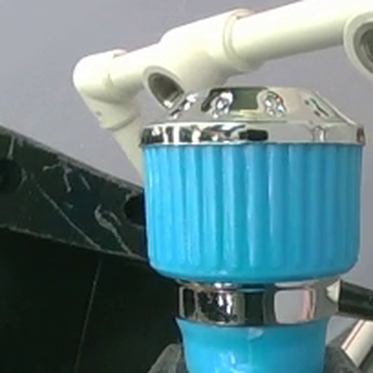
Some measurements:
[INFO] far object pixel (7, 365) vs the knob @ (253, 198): pixel (7, 365)
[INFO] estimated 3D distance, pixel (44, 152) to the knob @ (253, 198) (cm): 7.3
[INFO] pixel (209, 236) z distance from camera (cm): 10.9
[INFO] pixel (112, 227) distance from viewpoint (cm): 17.4
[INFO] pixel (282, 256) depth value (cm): 10.7
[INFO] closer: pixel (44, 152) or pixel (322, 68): pixel (44, 152)
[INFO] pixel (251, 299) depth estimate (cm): 11.0
